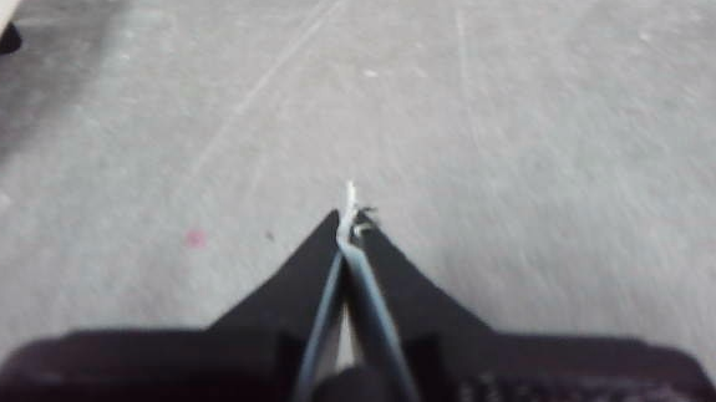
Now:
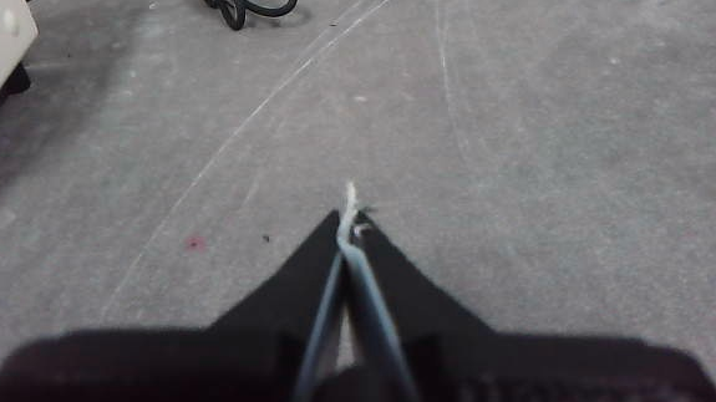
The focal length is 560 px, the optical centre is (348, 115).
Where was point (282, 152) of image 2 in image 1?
[286, 135]
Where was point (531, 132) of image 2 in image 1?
[551, 121]
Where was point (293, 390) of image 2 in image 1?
on the gripper
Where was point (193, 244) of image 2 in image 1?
[195, 240]
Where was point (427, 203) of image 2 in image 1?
[438, 202]
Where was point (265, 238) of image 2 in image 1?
[268, 235]
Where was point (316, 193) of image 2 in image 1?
[322, 185]
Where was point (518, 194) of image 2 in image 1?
[534, 195]
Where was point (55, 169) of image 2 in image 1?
[50, 147]
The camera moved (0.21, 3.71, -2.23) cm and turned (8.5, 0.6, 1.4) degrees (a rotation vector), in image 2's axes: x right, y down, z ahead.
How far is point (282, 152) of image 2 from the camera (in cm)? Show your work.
Same point in image 1: (286, 135)
Lens distortion: small
Corrected for the turn = (286, 135) rotated by (-8.5, -0.6, -1.4) degrees = (281, 221)
Parallax in y = 221 - 152 = 69 px
Pixels from centre = 221 - 115 = 106 px
Depth = (focal length × move down - pixels from centre × move ahead) / parallax = (560 × 3.71 - 106 × (-2.23)) / 69 = (2077.6 - (-236.38)) / 69 = 2313.98 / 69 = 33.5 cm
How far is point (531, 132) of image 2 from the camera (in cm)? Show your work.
Same point in image 1: (551, 121)
Lens distortion: small
Corrected for the turn = (551, 121) rotated by (-8.5, -0.6, -1.4) degrees = (548, 200)
Parallax in y = 200 - 132 = 68 px
Pixels from centre = 200 - 115 = 85 px
Depth = (focal length × move down - pixels from centre × move ahead) / parallax = (560 × 3.71 - 85 × (-2.23)) / 68 = (2077.6 - (-189.55)) / 68 = 2267.15 / 68 = 33.3 cm
